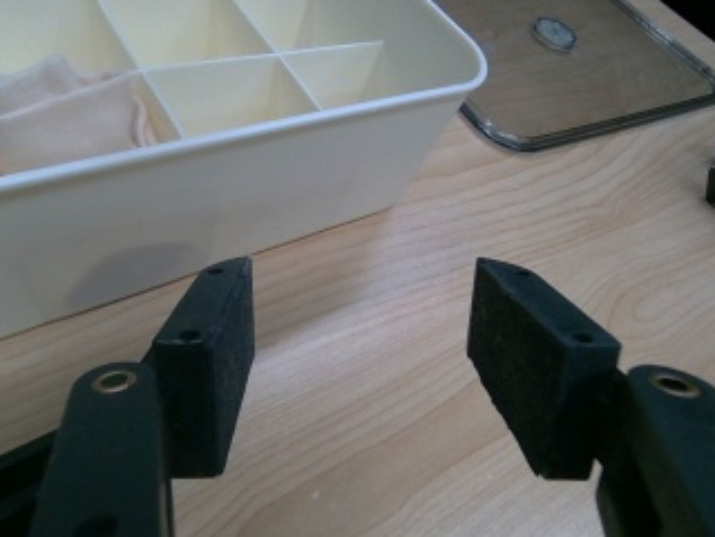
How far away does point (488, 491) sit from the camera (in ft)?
0.589

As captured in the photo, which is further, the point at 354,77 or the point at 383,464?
the point at 354,77

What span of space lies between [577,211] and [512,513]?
0.583ft

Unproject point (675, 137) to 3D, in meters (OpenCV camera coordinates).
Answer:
(0.234, -0.097, 0.376)

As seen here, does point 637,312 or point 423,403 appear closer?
point 423,403

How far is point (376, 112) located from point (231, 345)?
100mm

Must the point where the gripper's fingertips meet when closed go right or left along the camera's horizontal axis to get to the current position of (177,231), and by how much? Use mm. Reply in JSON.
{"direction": "left", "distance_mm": 57}

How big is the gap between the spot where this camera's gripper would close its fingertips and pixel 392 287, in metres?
0.103

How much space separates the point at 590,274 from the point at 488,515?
14.3 centimetres

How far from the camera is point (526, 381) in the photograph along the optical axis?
0.083 meters

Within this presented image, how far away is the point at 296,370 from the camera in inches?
7.08

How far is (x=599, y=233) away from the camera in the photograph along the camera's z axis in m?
0.282

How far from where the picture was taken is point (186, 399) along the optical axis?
0.073 metres

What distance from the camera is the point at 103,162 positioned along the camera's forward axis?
10.8cm

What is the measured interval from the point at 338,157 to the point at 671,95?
37.3cm

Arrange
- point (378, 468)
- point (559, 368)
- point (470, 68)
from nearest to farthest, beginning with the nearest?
1. point (559, 368)
2. point (378, 468)
3. point (470, 68)

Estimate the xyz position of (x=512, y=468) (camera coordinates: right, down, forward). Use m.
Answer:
(0.058, 0.076, 0.188)

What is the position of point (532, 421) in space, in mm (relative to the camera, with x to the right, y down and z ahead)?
(28, 25, 81)

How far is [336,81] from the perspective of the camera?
0.231 m

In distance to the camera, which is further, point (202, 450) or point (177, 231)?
point (177, 231)

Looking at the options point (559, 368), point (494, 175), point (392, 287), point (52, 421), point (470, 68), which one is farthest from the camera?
point (494, 175)

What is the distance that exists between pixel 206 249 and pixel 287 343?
4.7 centimetres

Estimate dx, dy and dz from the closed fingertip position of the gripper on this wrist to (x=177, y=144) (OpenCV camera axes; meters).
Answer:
(-0.045, -0.039, 0.005)

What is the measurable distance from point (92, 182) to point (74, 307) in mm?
64

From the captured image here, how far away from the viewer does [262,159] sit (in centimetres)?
14.2

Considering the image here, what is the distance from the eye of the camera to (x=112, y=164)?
11.0 centimetres

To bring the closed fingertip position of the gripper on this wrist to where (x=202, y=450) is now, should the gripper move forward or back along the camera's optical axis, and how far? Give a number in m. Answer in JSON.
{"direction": "back", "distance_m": 0.039}
